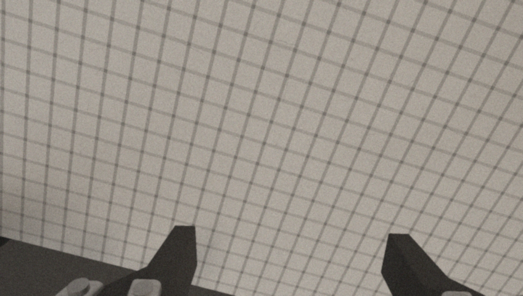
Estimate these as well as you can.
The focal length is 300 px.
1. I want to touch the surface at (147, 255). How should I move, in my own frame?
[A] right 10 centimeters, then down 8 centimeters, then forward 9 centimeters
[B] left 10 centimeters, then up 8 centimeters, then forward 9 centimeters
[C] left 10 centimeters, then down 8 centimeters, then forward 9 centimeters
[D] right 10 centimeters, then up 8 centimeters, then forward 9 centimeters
C
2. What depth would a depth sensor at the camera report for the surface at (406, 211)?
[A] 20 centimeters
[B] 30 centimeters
A
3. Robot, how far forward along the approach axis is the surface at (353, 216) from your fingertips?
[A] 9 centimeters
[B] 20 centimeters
A
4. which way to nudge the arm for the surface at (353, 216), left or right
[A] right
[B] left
A
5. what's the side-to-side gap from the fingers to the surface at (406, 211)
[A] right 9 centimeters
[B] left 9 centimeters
A
